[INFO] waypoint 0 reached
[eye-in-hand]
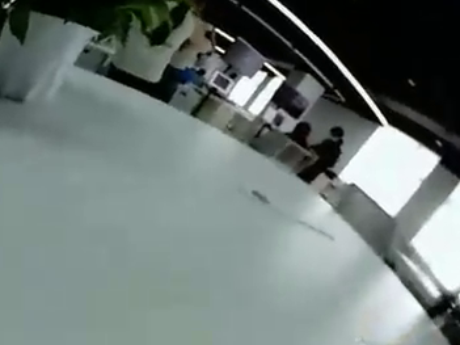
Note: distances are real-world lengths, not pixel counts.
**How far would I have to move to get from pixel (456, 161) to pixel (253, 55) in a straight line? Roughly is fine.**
3852 millimetres

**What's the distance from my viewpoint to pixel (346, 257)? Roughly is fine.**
561 millimetres

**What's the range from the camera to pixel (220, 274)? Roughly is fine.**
227 millimetres

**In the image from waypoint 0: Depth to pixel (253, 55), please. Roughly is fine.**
3313 millimetres

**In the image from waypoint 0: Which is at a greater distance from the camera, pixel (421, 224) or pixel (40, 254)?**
pixel (421, 224)

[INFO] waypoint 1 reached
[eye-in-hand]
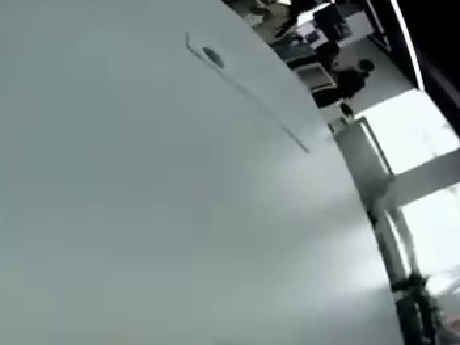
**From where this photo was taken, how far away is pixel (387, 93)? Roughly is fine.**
4878 millimetres

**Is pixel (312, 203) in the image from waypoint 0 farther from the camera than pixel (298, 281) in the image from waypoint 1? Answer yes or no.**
yes

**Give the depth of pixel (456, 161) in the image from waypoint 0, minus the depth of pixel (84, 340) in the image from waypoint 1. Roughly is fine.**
3706 millimetres

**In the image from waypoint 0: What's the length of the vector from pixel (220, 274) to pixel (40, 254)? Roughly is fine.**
150 millimetres

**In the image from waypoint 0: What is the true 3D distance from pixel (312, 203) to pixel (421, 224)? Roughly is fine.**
4425 millimetres

